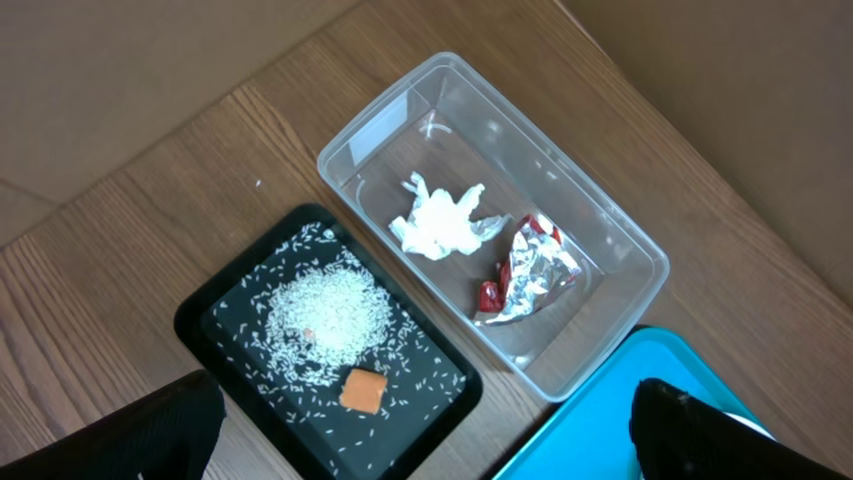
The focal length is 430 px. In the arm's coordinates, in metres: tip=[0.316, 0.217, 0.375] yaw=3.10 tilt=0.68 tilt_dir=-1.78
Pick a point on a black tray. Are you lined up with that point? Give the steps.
Black tray: pixel (377, 438)
Where the gripper would land, going straight down: (377, 344)
Gap right in the image ≈ 0.004 m
Gap up in the image ≈ -0.094 m
Image right, in the arm's axes = (cos(yaw), sin(yaw)) = (cos(3.10), sin(3.10)) = (-0.999, 0.042)
Image up, in the arm's axes = (-sin(yaw), cos(yaw)) = (-0.042, -0.999)
Move = gap right × image right + gap up × image up = 0.004 × (-0.999, 0.042) + (-0.094) × (-0.042, -0.999) = (0.000, 0.094) m
Goal = tip + move = (0.316, 0.217) + (0.000, 0.094) = (0.316, 0.311) m
Length of the move = √(0.000² + 0.094²) = 0.094 m
Lined up (within 0.02 m)? 0.094 ≥ 0.02, so no
